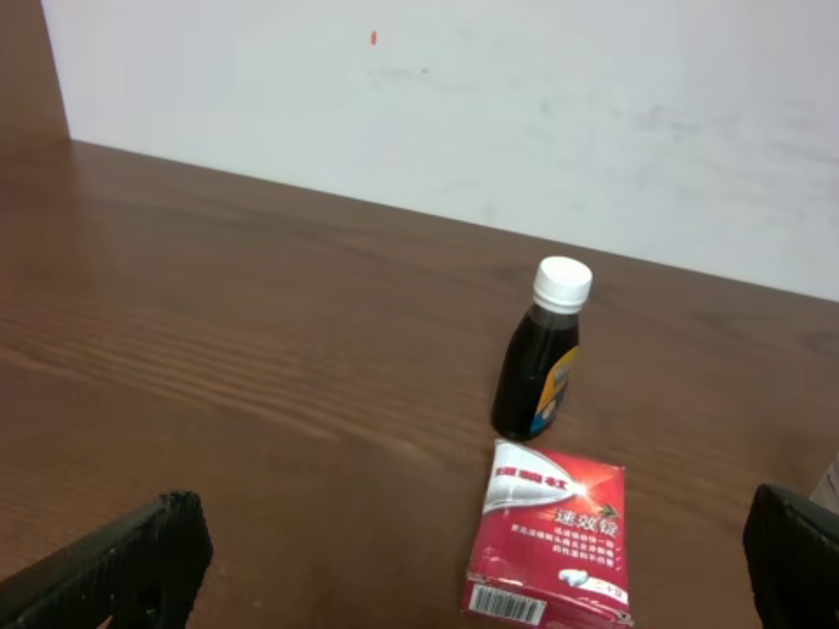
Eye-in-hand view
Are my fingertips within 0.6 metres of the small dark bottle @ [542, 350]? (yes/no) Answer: yes
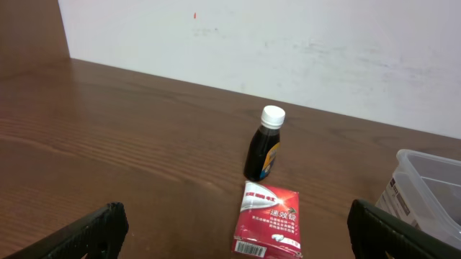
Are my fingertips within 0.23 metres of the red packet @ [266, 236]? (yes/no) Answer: yes
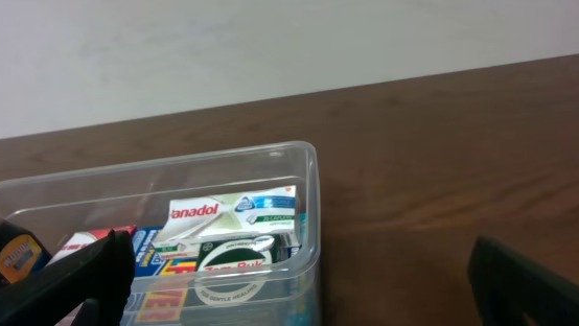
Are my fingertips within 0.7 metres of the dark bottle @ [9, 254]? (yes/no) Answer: yes
